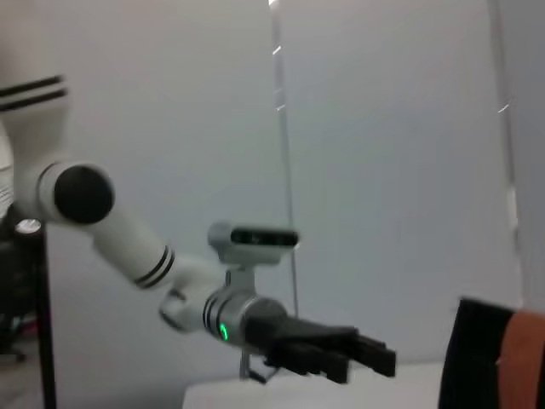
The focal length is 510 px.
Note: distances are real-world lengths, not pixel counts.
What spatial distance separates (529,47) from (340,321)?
0.561 metres

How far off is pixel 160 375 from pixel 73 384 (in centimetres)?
14.0

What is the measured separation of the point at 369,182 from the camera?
36.07 inches

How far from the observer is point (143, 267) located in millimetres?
583

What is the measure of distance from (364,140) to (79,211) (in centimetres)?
55.1

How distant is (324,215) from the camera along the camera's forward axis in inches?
35.65

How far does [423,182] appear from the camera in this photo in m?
0.931

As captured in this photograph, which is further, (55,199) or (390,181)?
(390,181)

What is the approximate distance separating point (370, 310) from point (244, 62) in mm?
487

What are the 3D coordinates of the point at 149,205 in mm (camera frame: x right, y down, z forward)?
(-215, 0, 863)

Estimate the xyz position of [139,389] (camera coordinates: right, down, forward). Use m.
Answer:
(-0.232, 0.307, 0.868)

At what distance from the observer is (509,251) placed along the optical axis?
0.953 metres

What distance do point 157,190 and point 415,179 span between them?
452 mm

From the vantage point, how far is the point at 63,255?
2.778 ft

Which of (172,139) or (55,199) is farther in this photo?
(172,139)

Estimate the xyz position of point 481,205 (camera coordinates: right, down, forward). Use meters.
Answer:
(0.370, 0.000, 0.945)

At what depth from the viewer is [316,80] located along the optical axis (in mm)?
900

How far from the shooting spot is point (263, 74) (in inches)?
34.87

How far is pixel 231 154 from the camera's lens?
0.879m

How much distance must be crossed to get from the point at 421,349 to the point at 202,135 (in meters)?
0.545

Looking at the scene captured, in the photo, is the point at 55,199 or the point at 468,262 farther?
the point at 468,262
